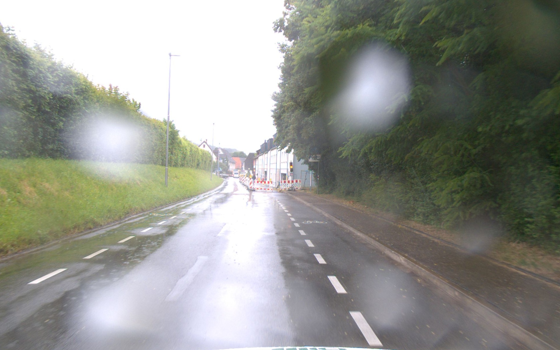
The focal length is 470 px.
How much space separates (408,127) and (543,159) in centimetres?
435

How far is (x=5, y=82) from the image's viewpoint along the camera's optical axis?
1449 centimetres

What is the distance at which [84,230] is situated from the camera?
39.4 feet

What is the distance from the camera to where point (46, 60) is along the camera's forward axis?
1811cm

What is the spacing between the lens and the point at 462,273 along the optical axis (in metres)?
6.80

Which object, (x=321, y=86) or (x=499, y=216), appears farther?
(x=321, y=86)

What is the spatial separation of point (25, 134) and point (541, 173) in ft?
51.9

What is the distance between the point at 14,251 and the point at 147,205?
34.9 ft

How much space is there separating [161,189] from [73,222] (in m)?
13.6

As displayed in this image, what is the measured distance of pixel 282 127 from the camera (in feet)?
124

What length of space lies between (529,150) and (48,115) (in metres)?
16.9

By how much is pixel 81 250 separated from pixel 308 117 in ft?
50.6

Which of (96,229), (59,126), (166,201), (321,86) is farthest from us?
(166,201)

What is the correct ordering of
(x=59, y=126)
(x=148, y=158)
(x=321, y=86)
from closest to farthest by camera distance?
1. (x=321, y=86)
2. (x=59, y=126)
3. (x=148, y=158)

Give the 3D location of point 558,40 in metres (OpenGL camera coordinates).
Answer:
(5.04, 2.32, -8.50)

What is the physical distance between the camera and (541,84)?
8578mm

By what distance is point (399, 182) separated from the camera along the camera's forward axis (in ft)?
55.4

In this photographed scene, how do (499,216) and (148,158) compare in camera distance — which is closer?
(499,216)

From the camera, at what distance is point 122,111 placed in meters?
27.9

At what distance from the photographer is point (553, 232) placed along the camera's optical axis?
8147 millimetres

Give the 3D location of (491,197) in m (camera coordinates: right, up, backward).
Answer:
(4.70, -0.48, -10.44)

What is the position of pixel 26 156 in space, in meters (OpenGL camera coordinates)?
(-9.17, 0.62, -17.14)

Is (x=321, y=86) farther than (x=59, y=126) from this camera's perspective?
No
